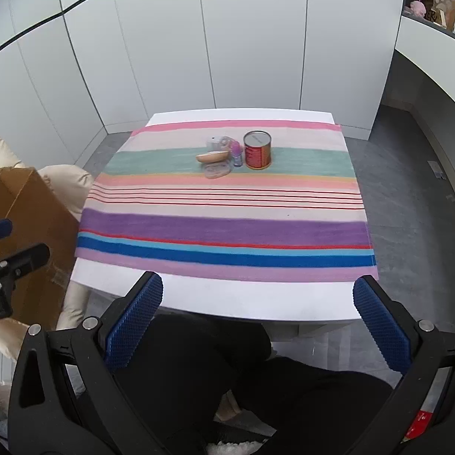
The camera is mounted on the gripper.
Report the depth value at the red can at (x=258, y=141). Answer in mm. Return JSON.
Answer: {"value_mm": 430}
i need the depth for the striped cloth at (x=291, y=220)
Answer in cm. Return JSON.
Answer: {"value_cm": 39.5}
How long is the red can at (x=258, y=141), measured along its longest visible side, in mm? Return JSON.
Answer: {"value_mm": 81}
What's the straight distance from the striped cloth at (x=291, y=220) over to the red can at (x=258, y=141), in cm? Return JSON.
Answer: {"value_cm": 16.5}
